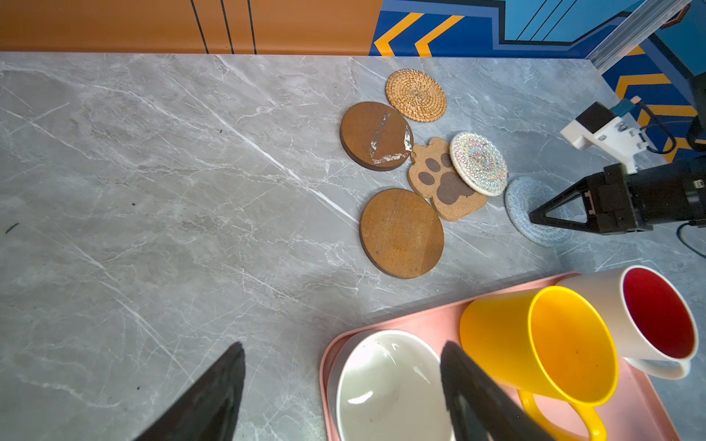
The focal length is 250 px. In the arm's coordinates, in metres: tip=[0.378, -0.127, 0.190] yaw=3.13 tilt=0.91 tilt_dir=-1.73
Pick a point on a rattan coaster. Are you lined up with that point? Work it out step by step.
Rattan coaster: at (416, 96)
Spot straight below the gripper: (309, 346)
Offset right in the picture: about 0.159 m
Offset up in the picture: about 0.348 m
Picture right, in the arm's axes = (cos(yaw), sin(yaw)) = (cos(3.13), sin(3.13)) = (-1.000, 0.012)
Picture up, in the arm's axes = (-sin(yaw), cos(yaw)) = (-0.012, -1.000)
Move = offset right * picture right + offset up * picture up = 0.159 * (-1.000, 0.012) + 0.348 * (-0.012, -1.000) = (-0.163, -0.346) m
New position = tip + move = (0.378, -0.127) + (-0.163, -0.346) = (0.215, -0.473) m
Length of the move = sqrt((-0.163)^2 + (-0.346)^2) = 0.382 m
Lined up (within 0.02 m)? 0.382 >= 0.02, so no
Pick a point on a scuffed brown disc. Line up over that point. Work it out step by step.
Scuffed brown disc: at (375, 135)
Spot straight below the gripper: (309, 346)
Offset right in the picture: about 0.081 m
Offset up in the picture: about 0.254 m
Picture right, in the arm's axes = (cos(yaw), sin(yaw)) = (cos(3.13), sin(3.13)) = (-1.000, 0.012)
Picture up, in the arm's axes = (-sin(yaw), cos(yaw)) = (-0.012, -1.000)
Move = offset right * picture right + offset up * picture up = 0.081 * (-1.000, 0.012) + 0.254 * (-0.012, -1.000) = (-0.084, -0.253) m
New position = tip + move = (0.378, -0.127) + (-0.084, -0.253) = (0.294, -0.380) m
Length of the move = sqrt((-0.084)^2 + (-0.253)^2) = 0.267 m
Lined up to begin with (within 0.02 m)? 0.267 >= 0.02, so no
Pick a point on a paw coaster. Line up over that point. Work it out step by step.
Paw coaster: at (440, 182)
Spot straight below the gripper: (309, 346)
Offset right in the picture: about 0.176 m
Offset up in the picture: about 0.194 m
Picture right, in the arm's axes = (cos(yaw), sin(yaw)) = (cos(3.13), sin(3.13)) = (-1.000, 0.012)
Picture up, in the arm's axes = (-sin(yaw), cos(yaw)) = (-0.012, -1.000)
Move = offset right * picture right + offset up * picture up = 0.176 * (-1.000, 0.012) + 0.194 * (-0.012, -1.000) = (-0.178, -0.192) m
New position = tip + move = (0.378, -0.127) + (-0.178, -0.192) = (0.200, -0.319) m
Length of the move = sqrt((-0.178)^2 + (-0.192)^2) = 0.262 m
Lined up to begin with (within 0.02 m)? 0.262 >= 0.02, so no
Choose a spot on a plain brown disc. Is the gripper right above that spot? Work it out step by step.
Plain brown disc: at (401, 232)
Spot straight below the gripper: (309, 346)
Offset right in the picture: about 0.107 m
Offset up in the picture: about 0.117 m
Picture right, in the arm's axes = (cos(yaw), sin(yaw)) = (cos(3.13), sin(3.13)) = (-1.000, 0.012)
Picture up, in the arm's axes = (-sin(yaw), cos(yaw)) = (-0.012, -1.000)
Move = offset right * picture right + offset up * picture up = 0.107 * (-1.000, 0.012) + 0.117 * (-0.012, -1.000) = (-0.108, -0.116) m
New position = tip + move = (0.378, -0.127) + (-0.108, -0.116) = (0.270, -0.243) m
Length of the move = sqrt((-0.108)^2 + (-0.116)^2) = 0.158 m
Lined up (within 0.02 m)? 0.158 >= 0.02, so no
